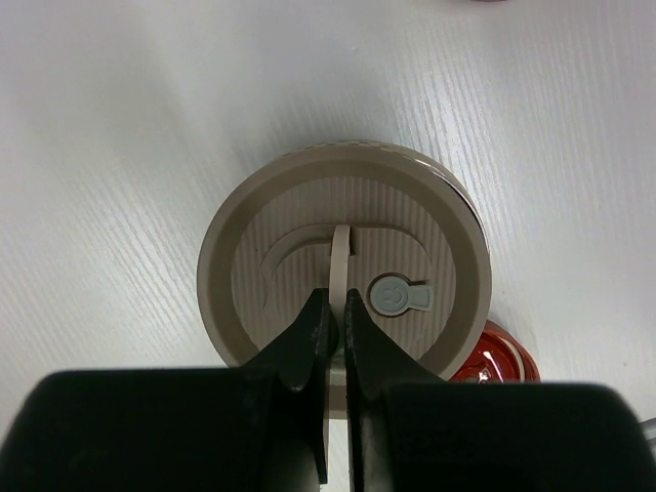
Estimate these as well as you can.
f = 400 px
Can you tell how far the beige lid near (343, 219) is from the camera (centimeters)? around 14.8 centimetres
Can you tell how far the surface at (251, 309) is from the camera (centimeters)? around 15.7 centimetres
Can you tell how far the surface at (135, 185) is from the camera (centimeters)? around 20.5 centimetres
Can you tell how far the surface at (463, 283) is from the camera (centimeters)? around 15.7 centimetres
